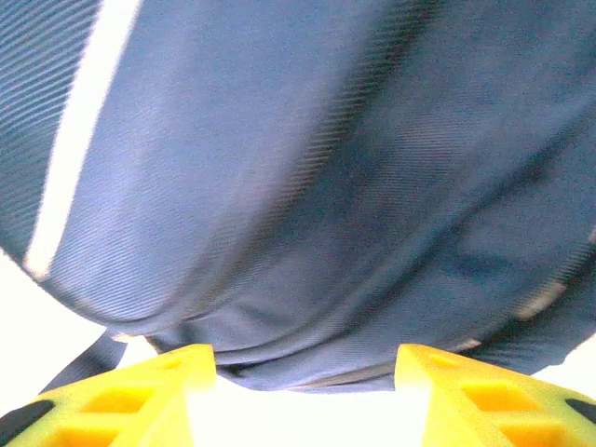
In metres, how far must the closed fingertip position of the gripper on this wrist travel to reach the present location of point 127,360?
0.206

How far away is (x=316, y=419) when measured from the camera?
213 mm

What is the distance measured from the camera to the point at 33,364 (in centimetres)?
27.3

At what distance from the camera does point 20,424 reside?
0.188ft

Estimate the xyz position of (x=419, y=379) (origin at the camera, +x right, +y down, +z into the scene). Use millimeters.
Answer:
(25, 32, 76)

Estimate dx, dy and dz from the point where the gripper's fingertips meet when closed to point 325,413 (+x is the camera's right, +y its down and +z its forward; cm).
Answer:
(1.4, 7.5, 11.9)

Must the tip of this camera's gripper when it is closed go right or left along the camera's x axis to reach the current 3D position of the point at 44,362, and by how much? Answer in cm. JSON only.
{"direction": "left", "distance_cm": 19.3}

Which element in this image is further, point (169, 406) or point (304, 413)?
point (304, 413)

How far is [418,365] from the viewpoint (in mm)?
76

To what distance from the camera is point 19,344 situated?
0.279m

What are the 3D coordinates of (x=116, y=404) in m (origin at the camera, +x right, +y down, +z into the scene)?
(-0.036, 0.035, 0.072)

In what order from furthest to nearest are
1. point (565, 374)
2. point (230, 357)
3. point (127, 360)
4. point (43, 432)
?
point (127, 360) → point (565, 374) → point (230, 357) → point (43, 432)

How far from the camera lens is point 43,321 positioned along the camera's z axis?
0.901ft

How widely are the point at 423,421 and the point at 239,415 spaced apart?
0.181 meters

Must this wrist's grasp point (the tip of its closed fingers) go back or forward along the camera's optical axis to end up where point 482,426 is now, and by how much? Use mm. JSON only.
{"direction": "back", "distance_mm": 38}

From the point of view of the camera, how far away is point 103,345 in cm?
25.6

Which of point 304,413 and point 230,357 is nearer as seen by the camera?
point 230,357

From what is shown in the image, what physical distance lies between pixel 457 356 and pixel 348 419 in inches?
5.96

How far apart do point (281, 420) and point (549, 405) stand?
187 millimetres

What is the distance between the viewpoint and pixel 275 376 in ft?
0.511

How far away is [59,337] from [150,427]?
268 millimetres

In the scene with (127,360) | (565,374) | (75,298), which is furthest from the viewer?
(127,360)

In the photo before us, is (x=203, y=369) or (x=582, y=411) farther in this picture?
(x=203, y=369)

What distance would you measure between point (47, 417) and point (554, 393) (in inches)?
3.42

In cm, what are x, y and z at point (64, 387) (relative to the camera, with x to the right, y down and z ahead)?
(-4.5, 3.1, 6.8)

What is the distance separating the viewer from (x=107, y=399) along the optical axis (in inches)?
2.76
